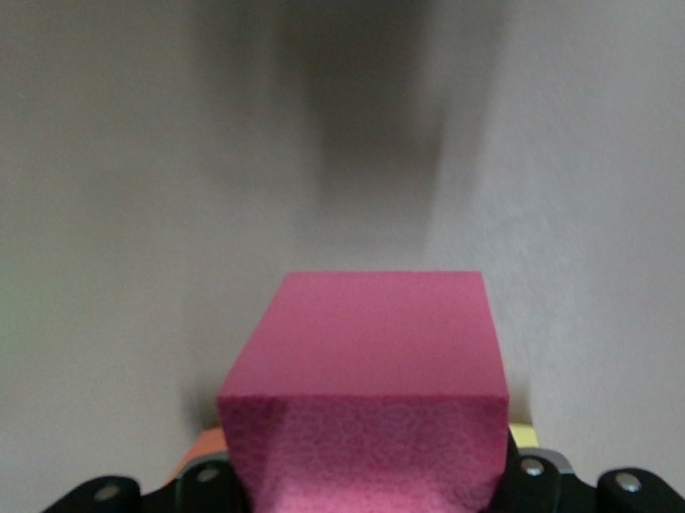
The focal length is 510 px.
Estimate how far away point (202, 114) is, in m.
0.265
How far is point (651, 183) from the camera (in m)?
0.264
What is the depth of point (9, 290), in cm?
29.7
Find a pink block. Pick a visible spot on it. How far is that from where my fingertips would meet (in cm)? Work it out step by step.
Where the fingertips would meet: pixel (384, 415), depth: about 16.4 cm
Pink block: pixel (364, 398), depth: about 10.2 cm
Ahead = object depth - fingertip depth = 10.2 - 16.4 = -6.2 cm
Right of the fingertips: about 0.0 cm
Down from the fingertips: about -2.6 cm
Distance = sqrt(ahead^2 + right^2 + down^2) = sqrt((-6.2)^2 + 0.0^2 + (-2.6)^2) = 6.7 cm
